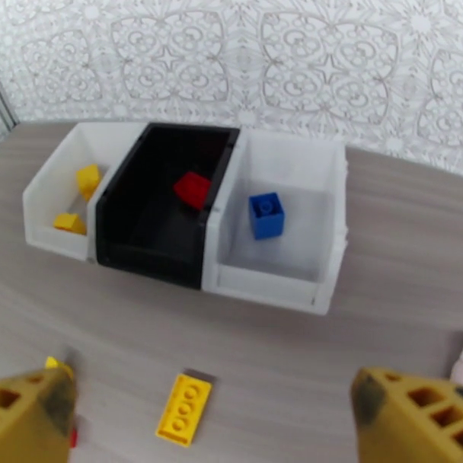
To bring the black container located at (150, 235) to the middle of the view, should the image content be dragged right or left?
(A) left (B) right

B

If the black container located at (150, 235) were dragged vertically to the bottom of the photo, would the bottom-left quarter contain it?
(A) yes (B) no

A

